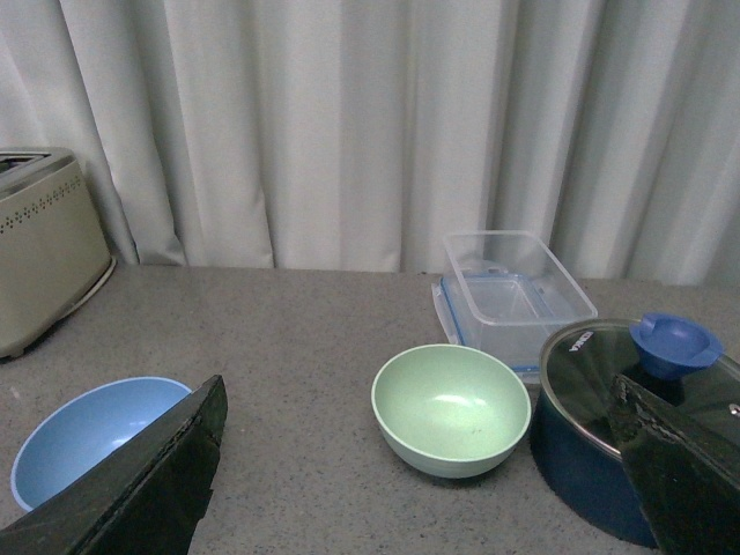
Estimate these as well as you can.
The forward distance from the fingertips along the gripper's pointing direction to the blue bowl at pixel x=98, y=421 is 0.21m.
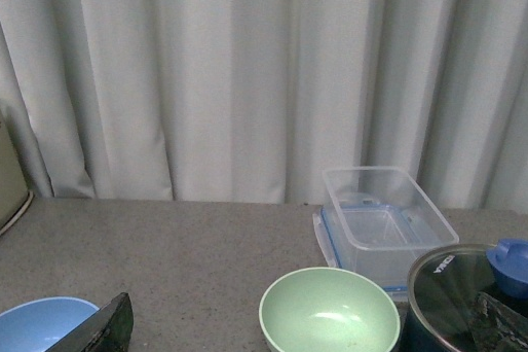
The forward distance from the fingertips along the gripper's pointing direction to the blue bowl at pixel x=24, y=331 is 0.21m.
